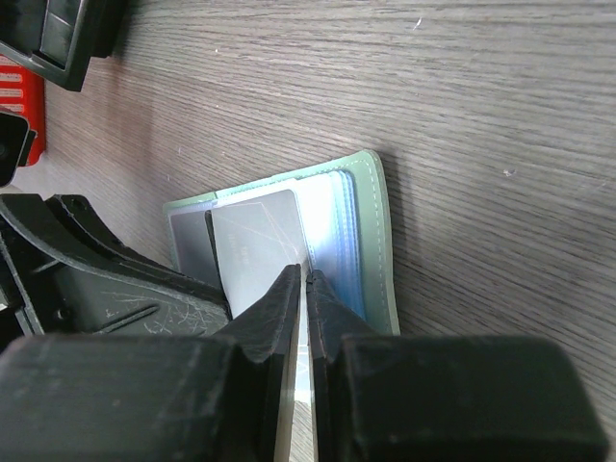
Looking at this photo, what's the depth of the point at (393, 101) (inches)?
Roughly 4.9 in.
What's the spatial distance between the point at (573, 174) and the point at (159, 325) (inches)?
Roughly 6.7 in.
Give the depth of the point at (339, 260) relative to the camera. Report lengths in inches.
Roughly 5.5 in.
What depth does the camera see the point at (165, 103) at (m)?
Roughly 0.222 m.
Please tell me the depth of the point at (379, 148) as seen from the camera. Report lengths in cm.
Roughly 13.0 cm.
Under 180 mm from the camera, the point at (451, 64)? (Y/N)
Y.
